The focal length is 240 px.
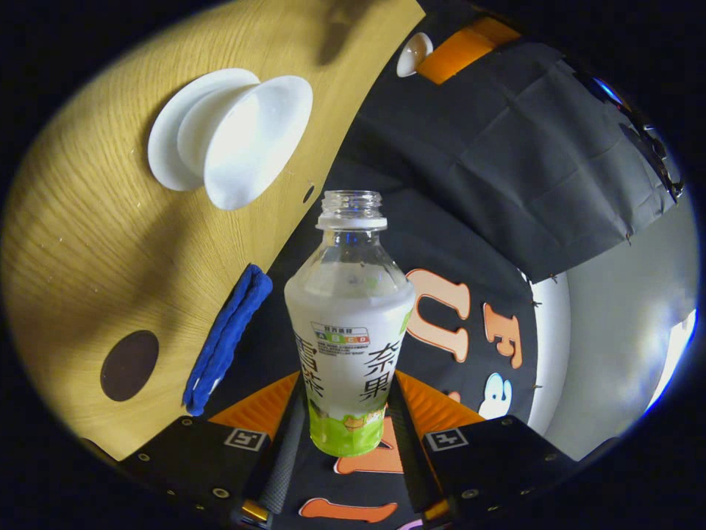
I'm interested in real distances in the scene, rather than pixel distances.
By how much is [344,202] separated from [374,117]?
93.2 centimetres

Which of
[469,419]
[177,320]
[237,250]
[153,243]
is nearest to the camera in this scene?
[469,419]

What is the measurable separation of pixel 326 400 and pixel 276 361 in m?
0.481

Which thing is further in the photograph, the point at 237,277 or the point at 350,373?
the point at 237,277

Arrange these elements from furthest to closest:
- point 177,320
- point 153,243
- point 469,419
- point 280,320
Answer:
1. point 280,320
2. point 177,320
3. point 153,243
4. point 469,419

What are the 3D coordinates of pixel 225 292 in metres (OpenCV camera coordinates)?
(-0.221, 0.053, 0.363)

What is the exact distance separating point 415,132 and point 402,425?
1.009m

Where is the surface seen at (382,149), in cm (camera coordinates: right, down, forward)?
(11.7, -50.4, 80.1)

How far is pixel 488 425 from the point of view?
0.062 meters

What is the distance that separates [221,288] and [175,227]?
22.0cm

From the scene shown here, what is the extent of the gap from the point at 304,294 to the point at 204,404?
1.612ft

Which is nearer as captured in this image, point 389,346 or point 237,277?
point 389,346

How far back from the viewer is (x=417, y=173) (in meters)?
0.876

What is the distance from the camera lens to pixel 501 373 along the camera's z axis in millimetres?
807

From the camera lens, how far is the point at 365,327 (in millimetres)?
83

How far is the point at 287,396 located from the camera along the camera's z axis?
0.337 feet

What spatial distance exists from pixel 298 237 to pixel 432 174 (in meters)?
0.610

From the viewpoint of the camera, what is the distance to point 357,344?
0.086 metres

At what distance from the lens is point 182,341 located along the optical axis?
25.5 cm

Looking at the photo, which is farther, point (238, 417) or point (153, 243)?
point (153, 243)

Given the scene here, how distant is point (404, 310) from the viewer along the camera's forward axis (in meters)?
0.090

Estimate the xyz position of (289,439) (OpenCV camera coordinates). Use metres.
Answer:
(-0.026, 0.083, 0.070)

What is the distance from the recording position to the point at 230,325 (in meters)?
0.401
